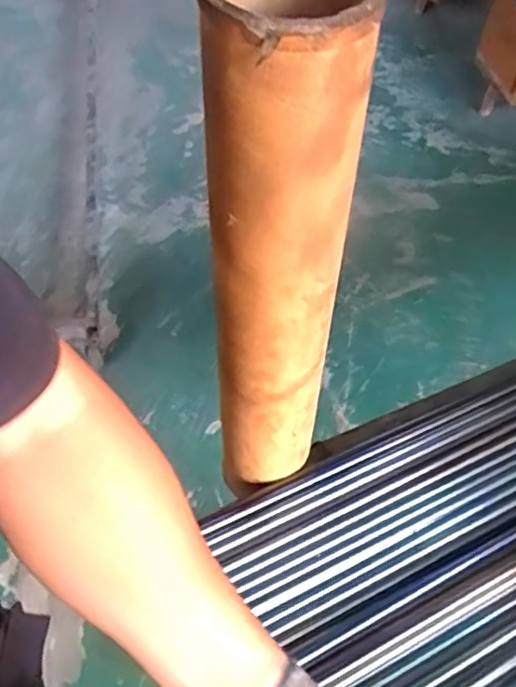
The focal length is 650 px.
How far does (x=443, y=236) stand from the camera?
6.551 ft

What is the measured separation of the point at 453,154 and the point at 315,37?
2.077 m

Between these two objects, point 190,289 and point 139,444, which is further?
point 190,289

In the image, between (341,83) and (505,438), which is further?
(505,438)

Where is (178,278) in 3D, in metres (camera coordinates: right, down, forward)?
(-0.224, -0.183, 1.853)

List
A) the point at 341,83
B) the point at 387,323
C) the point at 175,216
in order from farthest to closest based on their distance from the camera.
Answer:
the point at 175,216 > the point at 387,323 > the point at 341,83

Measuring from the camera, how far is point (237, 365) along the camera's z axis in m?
0.502

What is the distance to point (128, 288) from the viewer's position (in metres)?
1.870

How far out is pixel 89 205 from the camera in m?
1.783

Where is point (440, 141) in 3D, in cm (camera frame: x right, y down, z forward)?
(63.2, -70.0, 223.5)

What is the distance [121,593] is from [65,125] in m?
2.020

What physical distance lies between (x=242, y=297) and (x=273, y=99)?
0.501 feet

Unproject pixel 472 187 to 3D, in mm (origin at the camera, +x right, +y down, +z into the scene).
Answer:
(730, -531, 2186)

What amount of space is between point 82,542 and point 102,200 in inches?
69.93

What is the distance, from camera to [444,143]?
2.220 metres

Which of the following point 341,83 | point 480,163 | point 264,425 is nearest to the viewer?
point 341,83

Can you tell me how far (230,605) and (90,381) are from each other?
16.9 centimetres

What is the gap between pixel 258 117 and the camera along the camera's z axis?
320 millimetres

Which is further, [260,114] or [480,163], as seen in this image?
[480,163]

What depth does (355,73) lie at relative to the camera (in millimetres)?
313

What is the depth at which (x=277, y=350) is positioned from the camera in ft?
1.561

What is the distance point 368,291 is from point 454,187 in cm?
60.5

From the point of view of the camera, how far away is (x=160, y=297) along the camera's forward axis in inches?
72.44
